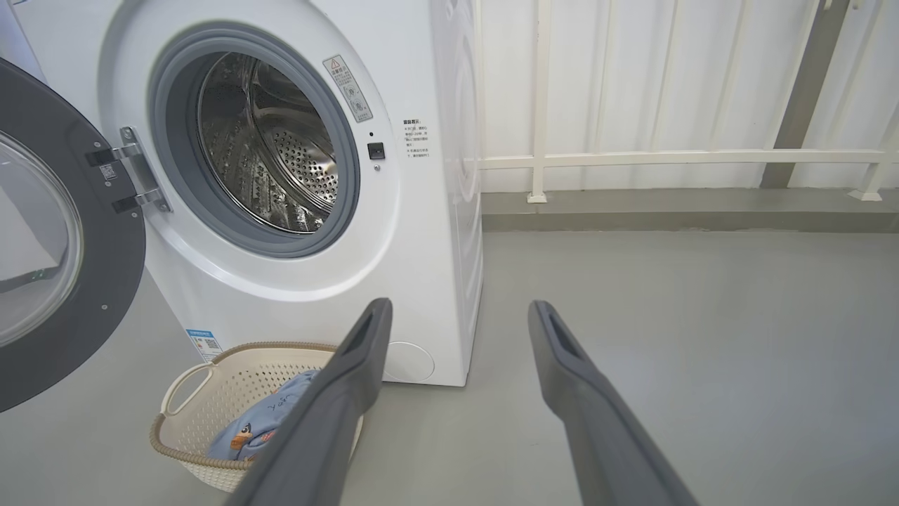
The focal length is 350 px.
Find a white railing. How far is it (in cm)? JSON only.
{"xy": [657, 157], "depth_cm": 115.9}
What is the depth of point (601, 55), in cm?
109.8
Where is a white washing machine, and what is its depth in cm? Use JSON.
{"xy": [272, 234], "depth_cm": 58.9}
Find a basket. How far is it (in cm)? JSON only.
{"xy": [251, 370], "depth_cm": 63.9}
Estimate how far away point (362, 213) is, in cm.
51.4
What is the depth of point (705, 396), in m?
0.59
